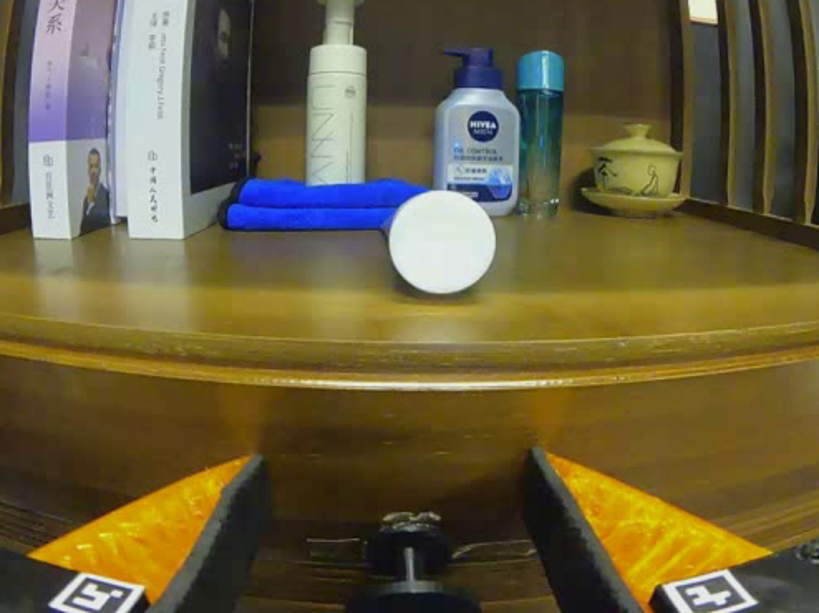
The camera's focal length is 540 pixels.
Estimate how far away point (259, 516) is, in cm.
13.0
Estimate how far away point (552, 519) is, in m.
0.113
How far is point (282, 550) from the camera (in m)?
0.144
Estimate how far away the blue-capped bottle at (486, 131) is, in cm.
37.5
